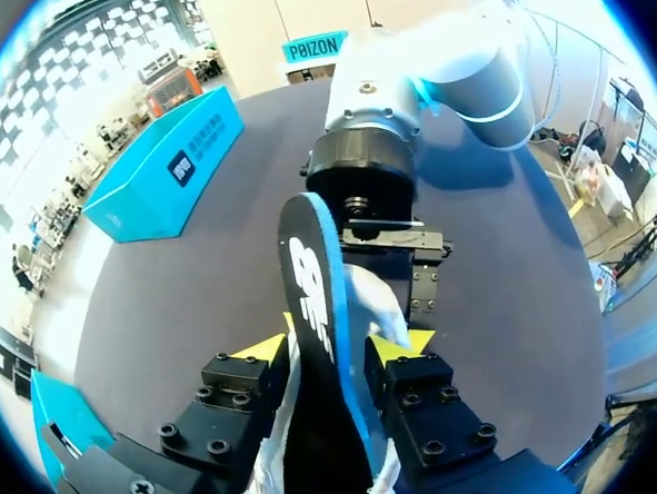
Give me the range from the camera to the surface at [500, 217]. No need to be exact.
241 mm
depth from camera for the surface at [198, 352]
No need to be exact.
233 mm
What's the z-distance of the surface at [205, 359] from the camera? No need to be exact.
226 mm
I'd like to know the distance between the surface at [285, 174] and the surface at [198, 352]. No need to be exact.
299 mm
